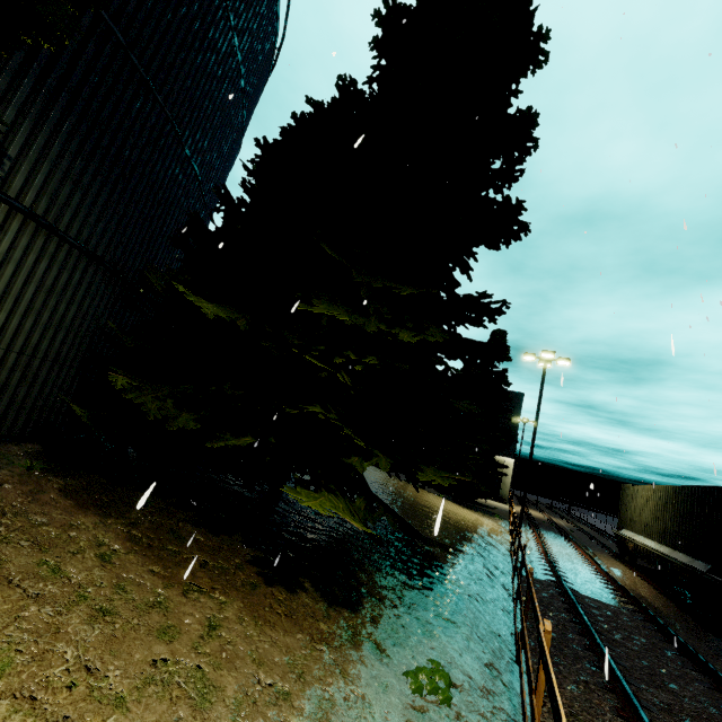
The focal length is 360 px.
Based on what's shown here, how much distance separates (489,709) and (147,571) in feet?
13.4

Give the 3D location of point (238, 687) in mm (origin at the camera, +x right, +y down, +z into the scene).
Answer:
(-997, 2661, 2941)

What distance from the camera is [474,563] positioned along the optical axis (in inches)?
351

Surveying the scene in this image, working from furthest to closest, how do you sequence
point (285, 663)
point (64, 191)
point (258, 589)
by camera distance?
point (64, 191) > point (258, 589) > point (285, 663)

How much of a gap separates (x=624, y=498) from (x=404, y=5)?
80.7 feet

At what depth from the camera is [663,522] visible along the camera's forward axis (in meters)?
14.9

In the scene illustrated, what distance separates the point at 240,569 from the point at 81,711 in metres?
2.39

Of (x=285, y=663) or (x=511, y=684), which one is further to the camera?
(x=511, y=684)

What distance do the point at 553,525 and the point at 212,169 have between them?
32532 millimetres

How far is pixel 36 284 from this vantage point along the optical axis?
5184 mm

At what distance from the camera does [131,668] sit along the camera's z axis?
8.84 feet

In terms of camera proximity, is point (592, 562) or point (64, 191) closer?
point (64, 191)

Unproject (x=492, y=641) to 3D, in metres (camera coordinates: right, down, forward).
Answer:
(2.04, 4.35, 5.60)

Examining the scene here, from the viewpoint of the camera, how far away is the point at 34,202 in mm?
4895

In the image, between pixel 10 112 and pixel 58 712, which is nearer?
pixel 58 712

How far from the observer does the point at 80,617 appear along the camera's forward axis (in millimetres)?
2926

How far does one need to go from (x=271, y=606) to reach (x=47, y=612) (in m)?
2.10

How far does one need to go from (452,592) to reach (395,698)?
3213mm

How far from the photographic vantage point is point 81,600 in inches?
122

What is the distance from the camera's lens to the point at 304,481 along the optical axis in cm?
493

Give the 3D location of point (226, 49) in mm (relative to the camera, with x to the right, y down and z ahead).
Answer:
(-3008, -6960, 8055)

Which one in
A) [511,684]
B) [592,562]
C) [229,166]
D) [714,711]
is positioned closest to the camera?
[511,684]

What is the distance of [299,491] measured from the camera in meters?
4.62
